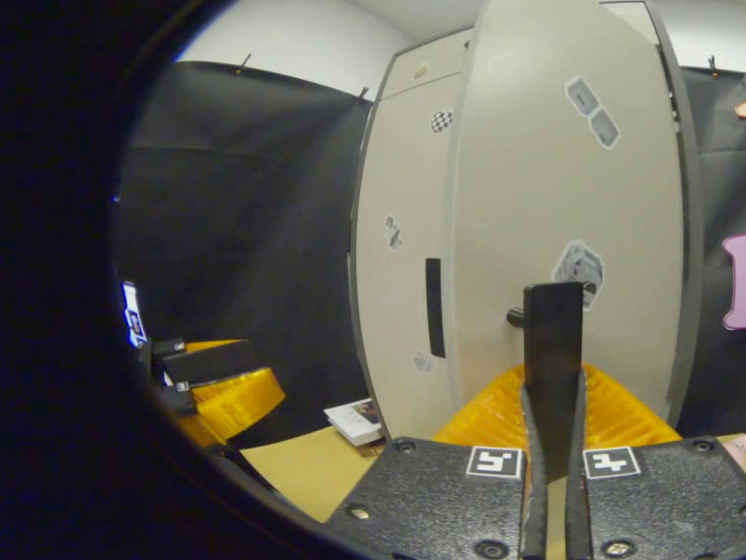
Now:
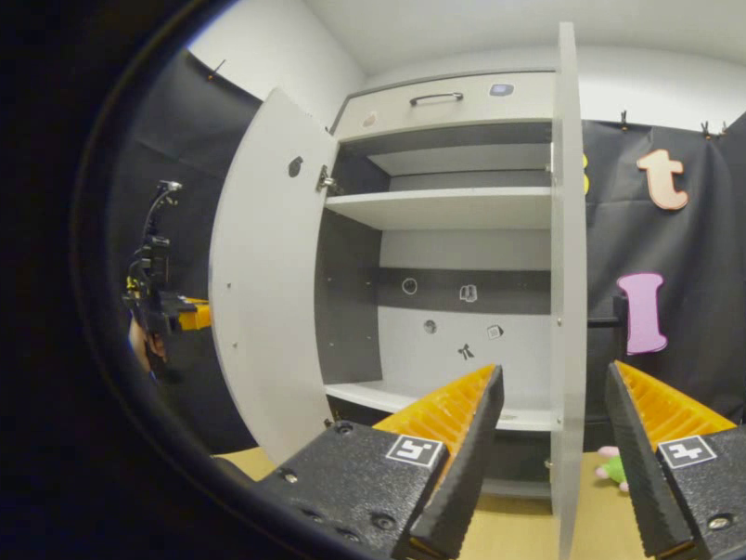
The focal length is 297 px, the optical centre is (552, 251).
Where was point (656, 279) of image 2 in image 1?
out of view
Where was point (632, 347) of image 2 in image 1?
[732, 321]
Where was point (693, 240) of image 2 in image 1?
out of view
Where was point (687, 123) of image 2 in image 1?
out of view
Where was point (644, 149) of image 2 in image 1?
[740, 96]
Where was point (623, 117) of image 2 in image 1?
[711, 63]
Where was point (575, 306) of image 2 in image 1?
moved
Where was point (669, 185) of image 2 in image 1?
out of view
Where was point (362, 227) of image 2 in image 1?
hidden
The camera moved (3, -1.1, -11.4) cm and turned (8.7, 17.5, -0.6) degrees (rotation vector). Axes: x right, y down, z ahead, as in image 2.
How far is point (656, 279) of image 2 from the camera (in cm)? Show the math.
In image 1: out of view, so can't triangulate
Depth by eye ≈ 100.9 cm
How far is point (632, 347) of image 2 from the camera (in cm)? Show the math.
In image 1: (732, 321)
Lens distortion: too large to triangulate
Depth by eye ≈ 96.0 cm
